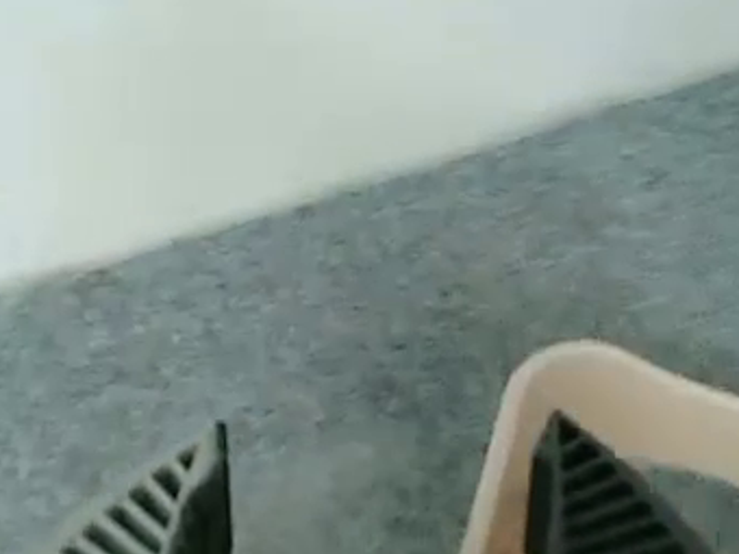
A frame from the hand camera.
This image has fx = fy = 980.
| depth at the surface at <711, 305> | 415 mm |
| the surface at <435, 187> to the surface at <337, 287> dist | 72 mm |
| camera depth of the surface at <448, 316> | 408 mm |
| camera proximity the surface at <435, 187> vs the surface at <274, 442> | the surface at <274, 442> |
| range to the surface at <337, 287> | 415 mm |
